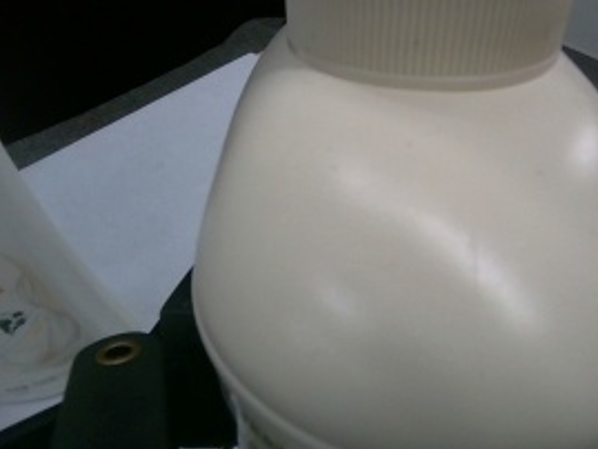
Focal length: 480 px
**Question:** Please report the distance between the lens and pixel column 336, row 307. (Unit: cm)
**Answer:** 5.8

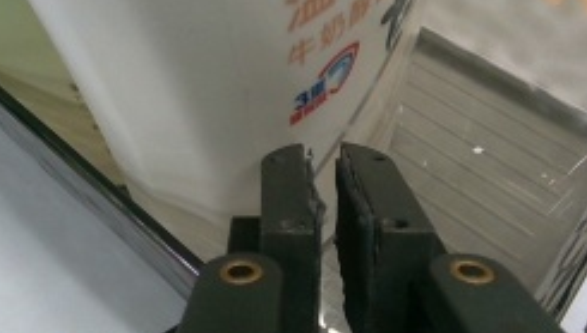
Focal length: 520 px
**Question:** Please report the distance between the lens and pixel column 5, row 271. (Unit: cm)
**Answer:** 17.7

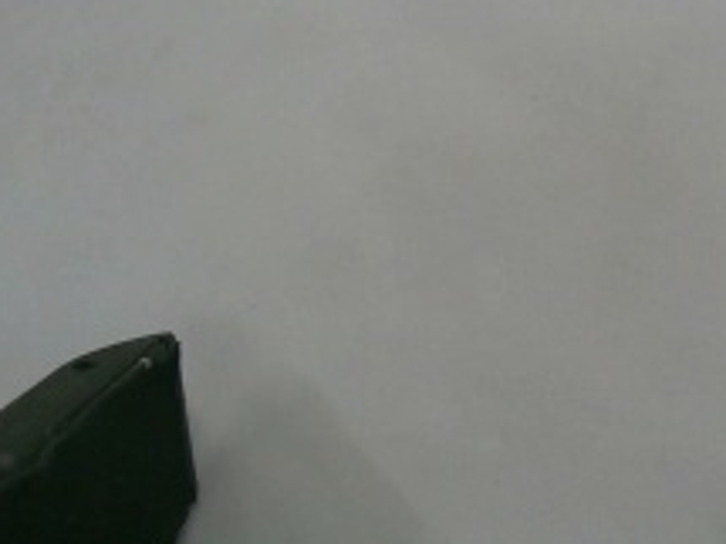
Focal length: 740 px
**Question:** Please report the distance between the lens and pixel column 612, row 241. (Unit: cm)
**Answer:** 10.8

